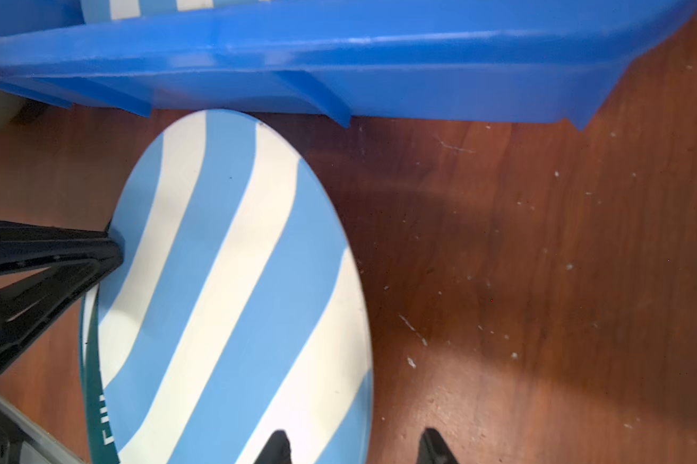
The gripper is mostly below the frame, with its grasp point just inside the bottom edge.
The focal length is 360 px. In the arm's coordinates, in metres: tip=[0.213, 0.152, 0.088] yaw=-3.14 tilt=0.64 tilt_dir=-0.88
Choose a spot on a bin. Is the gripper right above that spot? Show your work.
Bin: at (425, 27)
Spot straight below the gripper: (425, 359)
Error right in the picture ≈ 0.023 m
Error up in the picture ≈ 0.095 m
Picture right, in the arm's axes = (cos(yaw), sin(yaw)) = (cos(-3.14), sin(-3.14)) = (-1.000, -0.002)
Picture up, in the arm's axes = (-sin(yaw), cos(yaw)) = (0.002, -1.000)
Move = error right × picture right + error up × picture up = 0.023 × (-1.000, -0.002) + 0.095 × (0.002, -1.000) = (-0.023, -0.095) m
Target = tip + move = (0.213, 0.152) + (-0.023, -0.095) = (0.190, 0.057) m
Length of the move = √((-0.023)² + (-0.095)²) = 0.098 m
Lined up (within 0.02 m)? 0.098 ≥ 0.02, so no
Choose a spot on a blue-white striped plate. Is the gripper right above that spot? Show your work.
Blue-white striped plate: at (234, 334)
Spot straight below the gripper: (425, 359)
Error right in the picture ≈ -0.089 m
Error up in the picture ≈ 0.009 m
Picture right, in the arm's axes = (cos(yaw), sin(yaw)) = (cos(-3.14), sin(-3.14)) = (-1.000, -0.002)
Picture up, in the arm's axes = (-sin(yaw), cos(yaw)) = (0.002, -1.000)
Move = error right × picture right + error up × picture up = -0.089 × (-1.000, -0.002) + 0.009 × (0.002, -1.000) = (0.089, -0.009) m
Target = tip + move = (0.213, 0.152) + (0.089, -0.009) = (0.302, 0.143) m
Length of the move = √(0.089² + (-0.009)²) = 0.089 m
Lined up (within 0.02 m)? 0.089 ≥ 0.02, so no
